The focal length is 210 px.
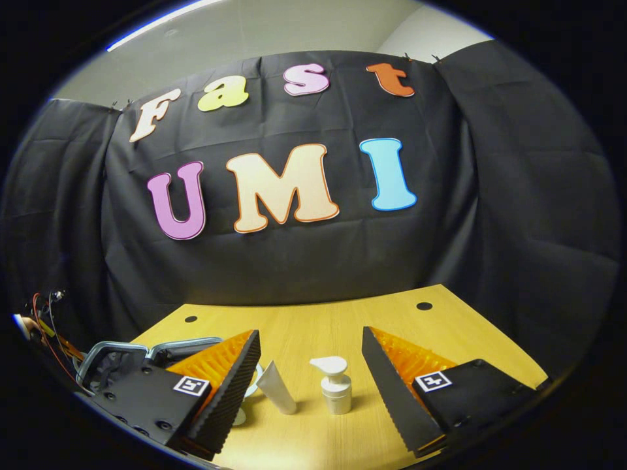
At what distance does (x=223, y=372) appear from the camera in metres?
0.079

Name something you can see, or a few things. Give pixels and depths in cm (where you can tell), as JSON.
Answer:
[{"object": "white pump bottle", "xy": [336, 387], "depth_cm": 22.7}, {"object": "table", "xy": [316, 320], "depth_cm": 63.1}, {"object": "suitcase", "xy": [115, 359]}, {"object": "white tube", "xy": [277, 391], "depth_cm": 24.0}]

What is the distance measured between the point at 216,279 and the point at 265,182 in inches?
17.59

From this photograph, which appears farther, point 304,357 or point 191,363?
point 304,357

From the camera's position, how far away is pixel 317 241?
0.701m

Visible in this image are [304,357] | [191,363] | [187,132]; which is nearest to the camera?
[191,363]

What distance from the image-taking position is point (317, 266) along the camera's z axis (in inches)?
28.15

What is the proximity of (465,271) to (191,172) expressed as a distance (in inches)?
48.05

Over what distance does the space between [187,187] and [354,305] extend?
779 millimetres

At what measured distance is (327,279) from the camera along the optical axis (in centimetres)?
72.5

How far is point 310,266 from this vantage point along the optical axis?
71.6 cm

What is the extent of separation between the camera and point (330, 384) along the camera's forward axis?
9.16 inches

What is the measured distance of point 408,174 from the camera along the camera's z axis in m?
0.712

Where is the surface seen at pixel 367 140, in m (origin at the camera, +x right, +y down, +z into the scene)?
(0.205, -0.408, 0.709)

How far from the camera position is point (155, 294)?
2.397 ft

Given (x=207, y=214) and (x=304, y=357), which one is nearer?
(x=304, y=357)

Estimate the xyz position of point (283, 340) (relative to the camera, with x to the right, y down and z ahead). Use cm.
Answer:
(-8.6, 34.2, 52.9)

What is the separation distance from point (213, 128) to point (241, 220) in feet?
1.528
